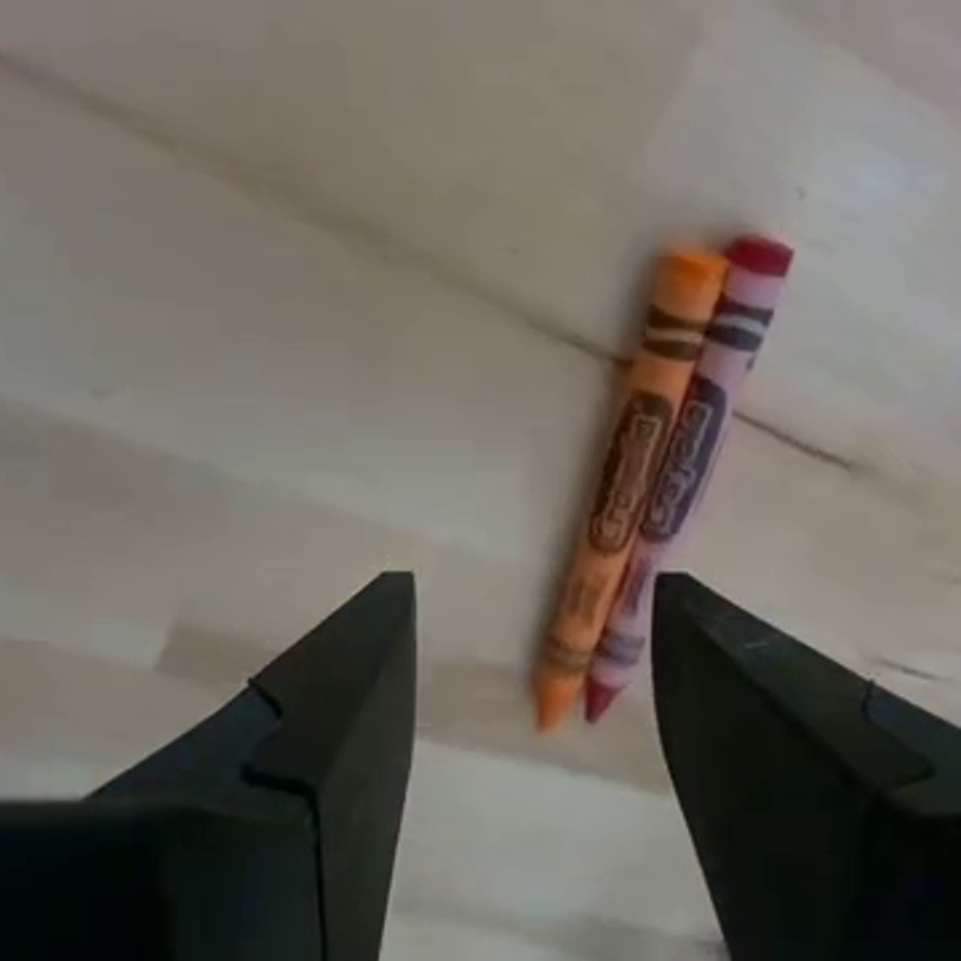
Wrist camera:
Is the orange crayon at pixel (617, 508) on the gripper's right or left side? right
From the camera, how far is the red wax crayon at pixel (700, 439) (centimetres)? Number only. 13.1
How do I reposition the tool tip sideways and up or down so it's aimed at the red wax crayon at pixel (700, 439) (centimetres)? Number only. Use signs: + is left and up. (-2.4, +1.4)
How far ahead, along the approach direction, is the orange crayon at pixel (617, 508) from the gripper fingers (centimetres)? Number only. 3.1
